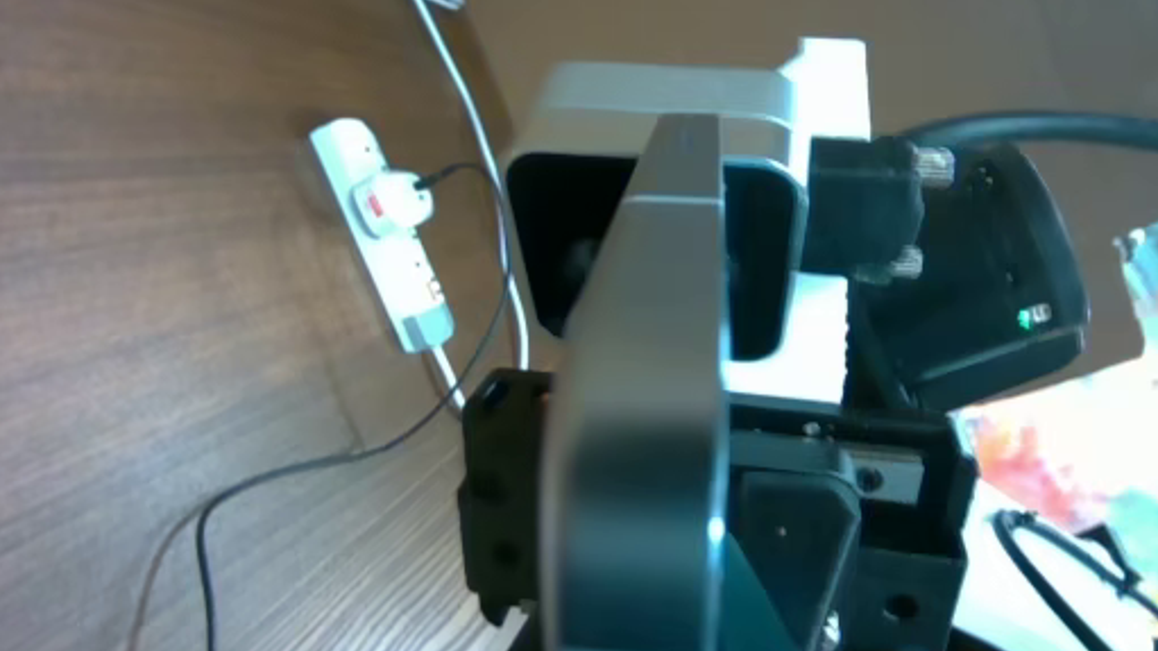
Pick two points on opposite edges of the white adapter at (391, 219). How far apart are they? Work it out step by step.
Actual size ≈ 20.4 cm
Endpoints: (346, 118), (446, 339)
Size in the image = √((446 - 346)² + (339 - 118)²) = 243 px
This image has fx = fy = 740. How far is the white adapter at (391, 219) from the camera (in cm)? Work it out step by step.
Distance from the camera = focal length · actual size / size in the image = 740 · 20.4 / 243 = 62.1 cm
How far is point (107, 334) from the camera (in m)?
0.395
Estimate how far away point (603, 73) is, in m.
0.115
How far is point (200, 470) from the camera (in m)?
0.419
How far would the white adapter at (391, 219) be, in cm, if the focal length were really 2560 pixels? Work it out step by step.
Distance from the camera = focal length · actual size / size in the image = 2560 · 20.4 / 243 = 214.9 cm
